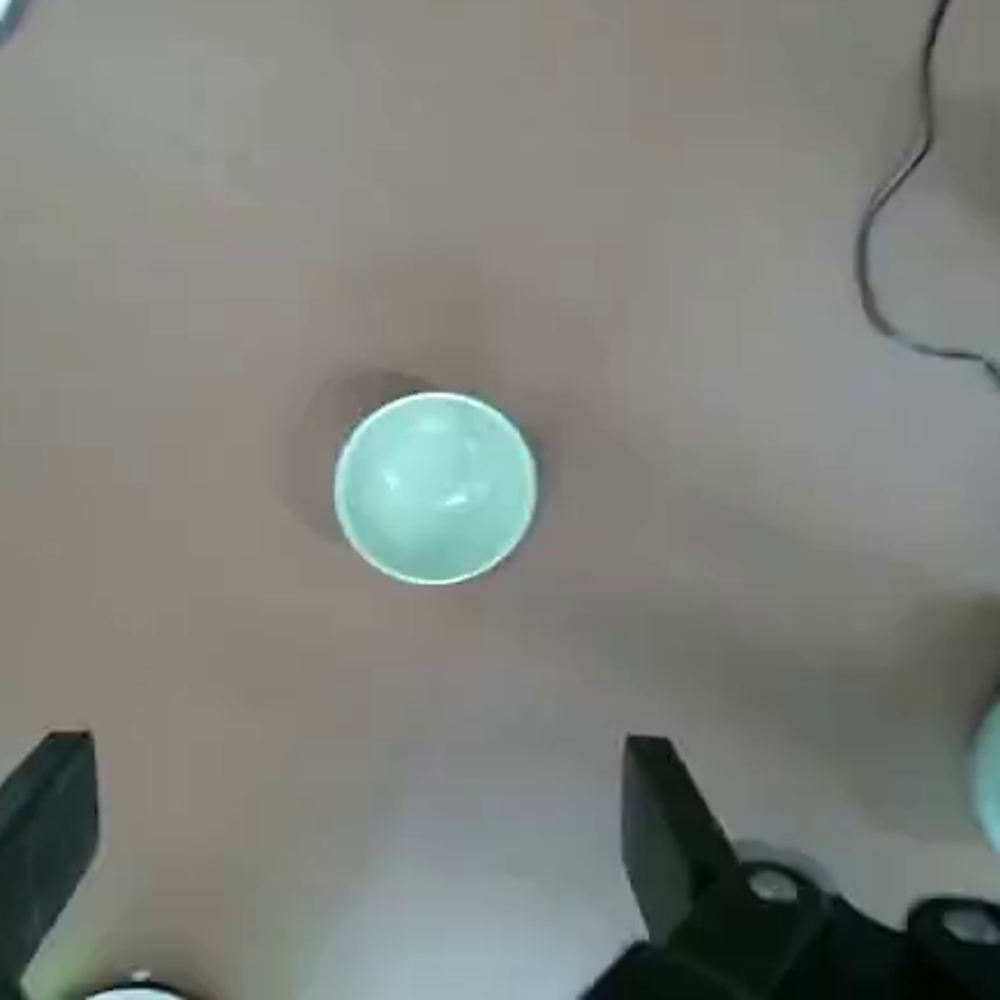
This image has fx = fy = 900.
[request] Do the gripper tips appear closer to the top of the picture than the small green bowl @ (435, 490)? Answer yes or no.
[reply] no
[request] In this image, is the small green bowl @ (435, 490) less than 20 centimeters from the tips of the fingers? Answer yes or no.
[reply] no
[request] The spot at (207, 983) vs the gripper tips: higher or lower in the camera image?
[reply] lower
